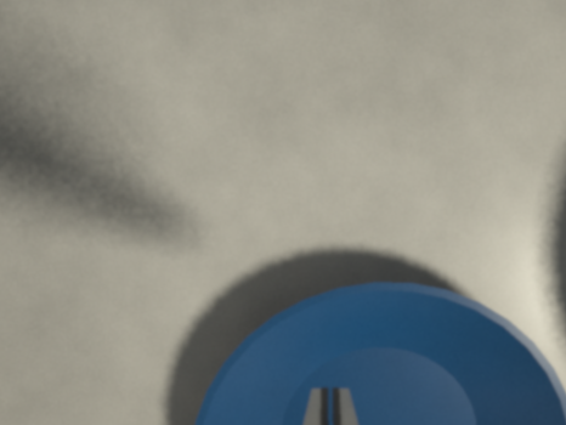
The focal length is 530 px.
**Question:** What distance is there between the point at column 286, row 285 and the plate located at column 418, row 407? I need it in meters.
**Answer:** 0.073 m

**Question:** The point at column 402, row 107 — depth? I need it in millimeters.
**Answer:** 196 mm

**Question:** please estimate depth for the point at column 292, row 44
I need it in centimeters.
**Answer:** 19.7 cm

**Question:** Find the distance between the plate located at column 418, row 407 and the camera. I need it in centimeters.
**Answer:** 20.7 cm

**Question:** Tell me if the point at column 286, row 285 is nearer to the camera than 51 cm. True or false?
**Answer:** True

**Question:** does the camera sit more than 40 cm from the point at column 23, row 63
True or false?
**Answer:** False

